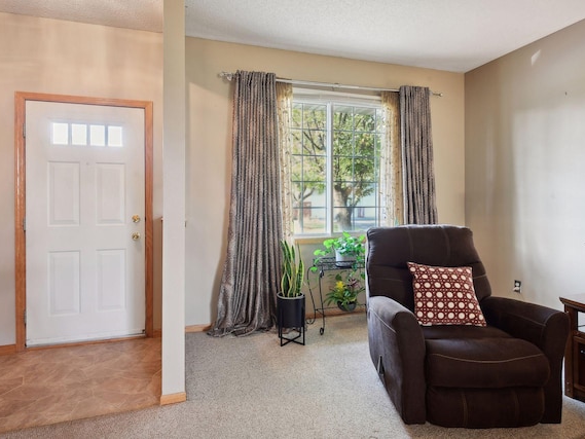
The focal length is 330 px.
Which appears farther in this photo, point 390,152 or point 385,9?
point 390,152

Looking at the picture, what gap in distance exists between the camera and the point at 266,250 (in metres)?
3.10

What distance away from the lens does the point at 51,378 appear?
7.21 ft

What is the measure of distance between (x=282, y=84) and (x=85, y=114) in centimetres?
175

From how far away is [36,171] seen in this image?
263 cm

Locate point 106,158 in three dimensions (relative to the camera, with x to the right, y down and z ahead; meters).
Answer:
(-1.58, -0.51, 2.80)

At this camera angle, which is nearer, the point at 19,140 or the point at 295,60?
the point at 19,140

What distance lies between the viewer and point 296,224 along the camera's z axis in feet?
11.3

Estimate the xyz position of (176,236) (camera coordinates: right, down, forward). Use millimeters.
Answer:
(-675, 102, 1919)

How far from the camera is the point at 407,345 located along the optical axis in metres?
1.69

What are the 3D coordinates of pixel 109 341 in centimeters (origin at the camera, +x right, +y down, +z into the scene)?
(-156, 104, 280)

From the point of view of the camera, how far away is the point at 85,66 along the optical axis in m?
2.72

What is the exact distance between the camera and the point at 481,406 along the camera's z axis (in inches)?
65.8

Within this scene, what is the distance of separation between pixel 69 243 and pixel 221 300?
1350 mm

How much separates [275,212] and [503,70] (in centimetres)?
277

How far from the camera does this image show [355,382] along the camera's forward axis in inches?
85.8

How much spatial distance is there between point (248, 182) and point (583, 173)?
281 cm

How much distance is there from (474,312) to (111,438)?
211cm

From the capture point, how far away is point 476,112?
381cm

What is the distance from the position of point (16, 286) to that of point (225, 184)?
6.07 feet

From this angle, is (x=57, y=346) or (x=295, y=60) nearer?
(x=57, y=346)
